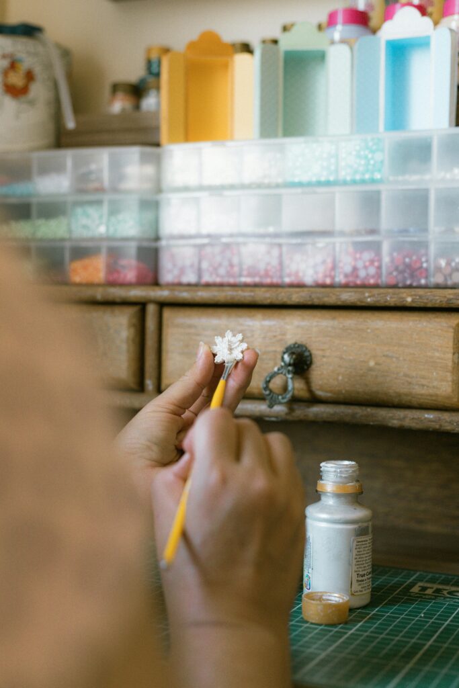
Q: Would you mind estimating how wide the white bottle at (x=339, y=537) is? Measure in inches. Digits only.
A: 1.7
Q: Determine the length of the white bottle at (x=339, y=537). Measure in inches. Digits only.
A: 4.0
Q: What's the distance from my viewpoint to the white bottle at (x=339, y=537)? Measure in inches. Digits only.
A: 32.9
